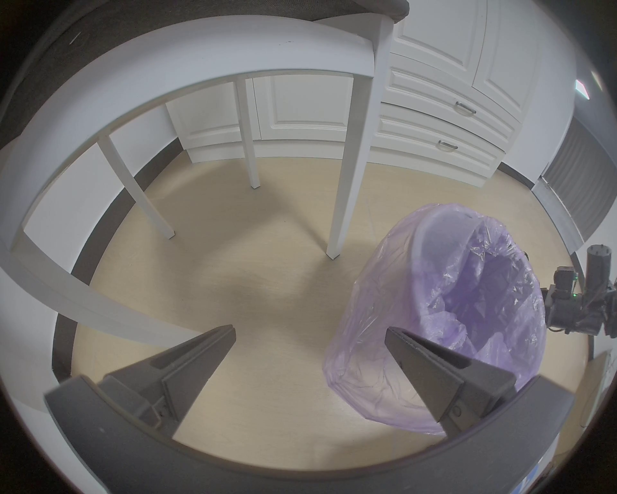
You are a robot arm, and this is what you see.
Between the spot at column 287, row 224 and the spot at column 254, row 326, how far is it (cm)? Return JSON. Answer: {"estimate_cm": 27.4}
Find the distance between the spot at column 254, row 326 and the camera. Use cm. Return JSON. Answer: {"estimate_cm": 30.9}
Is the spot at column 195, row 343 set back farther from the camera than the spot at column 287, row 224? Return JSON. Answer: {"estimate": false}
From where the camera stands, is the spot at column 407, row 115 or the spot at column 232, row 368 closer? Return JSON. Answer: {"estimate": "spot at column 232, row 368"}
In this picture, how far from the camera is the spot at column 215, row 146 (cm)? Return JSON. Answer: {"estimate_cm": 61.5}
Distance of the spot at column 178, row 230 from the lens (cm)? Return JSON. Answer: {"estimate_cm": 44.8}
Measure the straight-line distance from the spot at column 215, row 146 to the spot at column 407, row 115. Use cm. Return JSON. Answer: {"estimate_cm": 80.8}
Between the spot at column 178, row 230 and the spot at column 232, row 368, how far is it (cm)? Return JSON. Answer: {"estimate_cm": 43.6}
